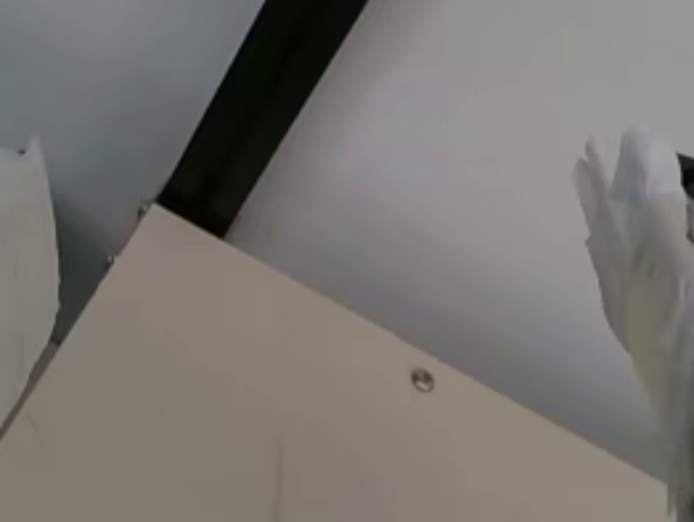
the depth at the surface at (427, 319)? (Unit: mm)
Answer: ~634 millimeters
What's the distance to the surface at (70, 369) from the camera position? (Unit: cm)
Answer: ~47.1 centimeters
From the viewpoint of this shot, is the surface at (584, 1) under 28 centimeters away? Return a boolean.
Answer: false
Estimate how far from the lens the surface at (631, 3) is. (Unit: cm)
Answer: ~47.4 centimeters
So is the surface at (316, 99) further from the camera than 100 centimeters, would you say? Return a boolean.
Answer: false
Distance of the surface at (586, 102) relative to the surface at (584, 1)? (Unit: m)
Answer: ~0.056 meters
